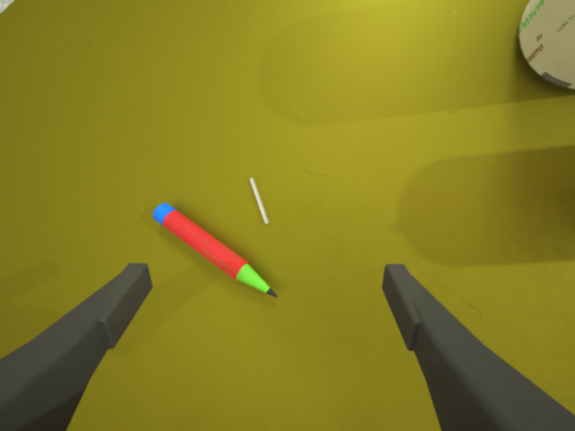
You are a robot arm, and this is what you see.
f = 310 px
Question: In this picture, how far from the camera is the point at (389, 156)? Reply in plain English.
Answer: Seen from the camera, the point at (389, 156) lies at a depth of 20.5 cm.

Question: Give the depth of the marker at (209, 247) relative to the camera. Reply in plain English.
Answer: The marker at (209, 247) appears at a camera distance of 21.8 cm.

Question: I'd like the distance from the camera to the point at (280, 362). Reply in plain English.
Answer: The point at (280, 362) appears at a camera distance of 21.8 cm.

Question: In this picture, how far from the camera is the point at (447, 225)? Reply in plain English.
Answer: Seen from the camera, the point at (447, 225) lies at a depth of 19.6 cm.

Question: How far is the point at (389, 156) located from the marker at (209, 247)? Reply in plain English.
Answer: The 3D distance between the point at (389, 156) and the marker at (209, 247) comes to 13.8 cm.

